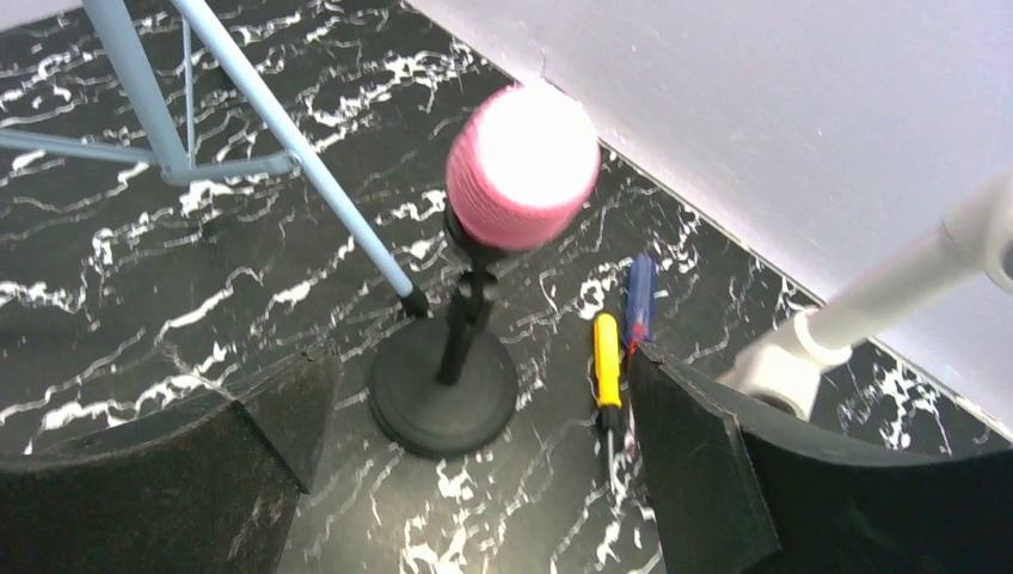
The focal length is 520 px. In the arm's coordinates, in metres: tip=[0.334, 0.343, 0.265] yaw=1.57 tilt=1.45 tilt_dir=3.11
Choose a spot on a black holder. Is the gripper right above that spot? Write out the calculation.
Black holder: at (444, 370)
Where the gripper would land: (419, 511)
Offset right in the image ~ 0.008 m
Offset up in the image ~ 0.083 m
Image right, in the arm's axes = (cos(yaw), sin(yaw)) = (cos(1.57), sin(1.57)) = (0.001, 1.000)
Image up, in the arm's axes = (-sin(yaw), cos(yaw)) = (-1.000, 0.001)
Move = offset right * image right + offset up * image up = 0.008 * (0.001, 1.000) + 0.083 * (-1.000, 0.001) = (-0.083, 0.008) m
New position = tip + move = (0.334, 0.343) + (-0.083, 0.008) = (0.251, 0.351) m
Length of the move = sqrt((-0.083)**2 + 0.008**2) = 0.083 m
Lined up (within 0.02 m)? 0.083 >= 0.02, so no
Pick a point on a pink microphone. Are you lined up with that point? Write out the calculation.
Pink microphone: at (526, 158)
Where the gripper would land: (419, 511)
Offset right in the image ~ 0.006 m
Offset up in the image ~ 0.039 m
Image right, in the arm's axes = (cos(yaw), sin(yaw)) = (cos(1.57), sin(1.57)) = (0.001, 1.000)
Image up, in the arm's axes = (-sin(yaw), cos(yaw)) = (-1.000, 0.001)
Move = offset right * image right + offset up * image up = 0.006 * (0.001, 1.000) + 0.039 * (-1.000, 0.001) = (-0.039, 0.006) m
New position = tip + move = (0.334, 0.343) + (-0.039, 0.006) = (0.295, 0.349) m
Length of the move = sqrt((-0.039)**2 + 0.006**2) = 0.039 m
Lined up (within 0.02 m)? 0.039 >= 0.02, so no
